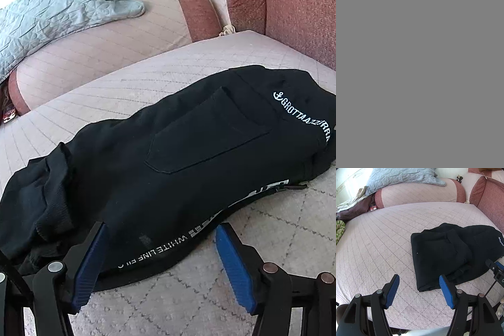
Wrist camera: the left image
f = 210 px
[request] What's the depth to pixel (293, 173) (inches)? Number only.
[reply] 5
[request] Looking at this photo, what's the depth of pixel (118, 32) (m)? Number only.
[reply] 0.53
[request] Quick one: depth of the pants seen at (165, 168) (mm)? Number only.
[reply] 161
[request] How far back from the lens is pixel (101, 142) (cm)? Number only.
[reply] 22
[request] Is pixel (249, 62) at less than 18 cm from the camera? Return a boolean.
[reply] False
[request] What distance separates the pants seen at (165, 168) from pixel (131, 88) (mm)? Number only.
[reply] 296
